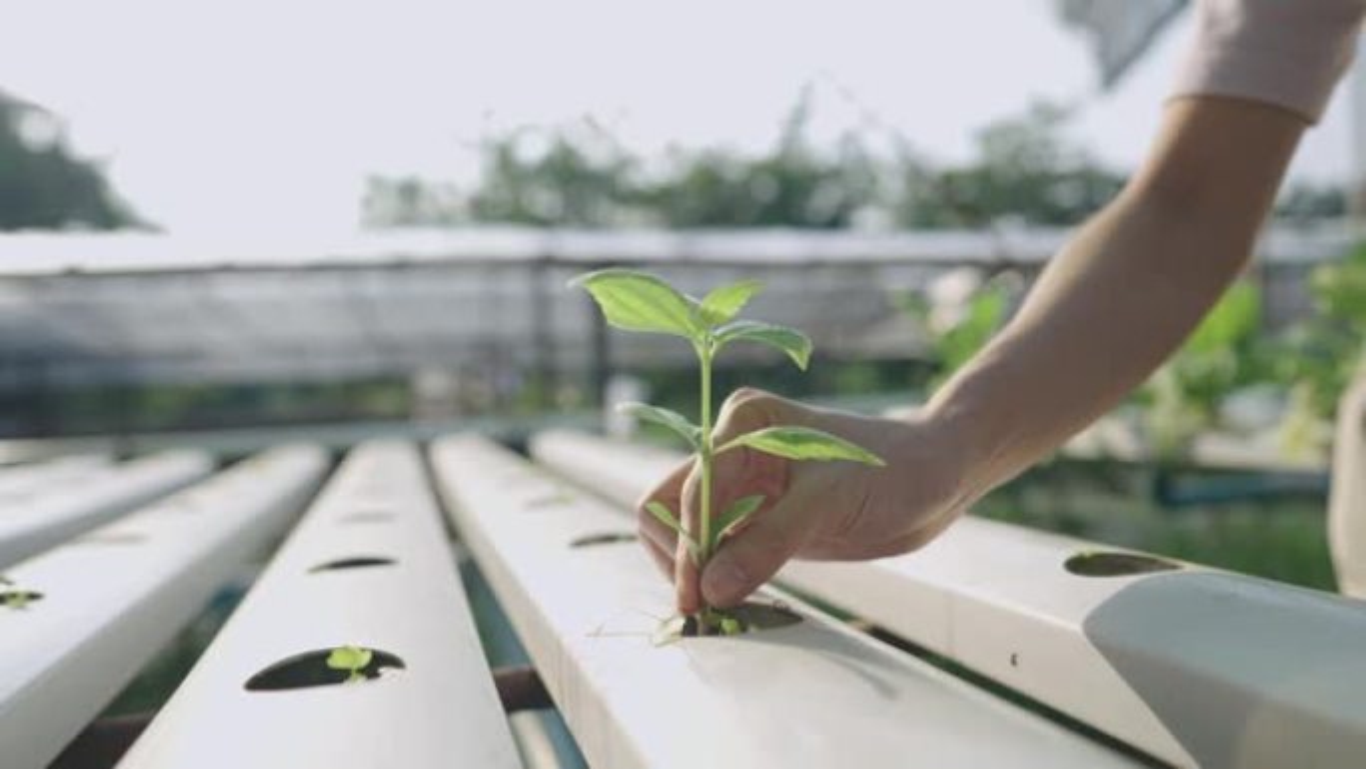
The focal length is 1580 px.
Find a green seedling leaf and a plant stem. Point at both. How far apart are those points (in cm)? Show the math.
Green seedling leaf: pixel (803, 446), depth ≈ 68.6 cm
Plant stem: pixel (705, 468), depth ≈ 71.4 cm
Difference across the image ≈ 4.3 cm
Depth difference = 71.4 − 68.6 = 2.8 cm
Distance = √(difference across the image² + depth difference²) = √(4.3² + 2.8²) = 5.1 cm
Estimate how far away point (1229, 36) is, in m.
0.860
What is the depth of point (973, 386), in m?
0.806
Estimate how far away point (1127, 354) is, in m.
0.849
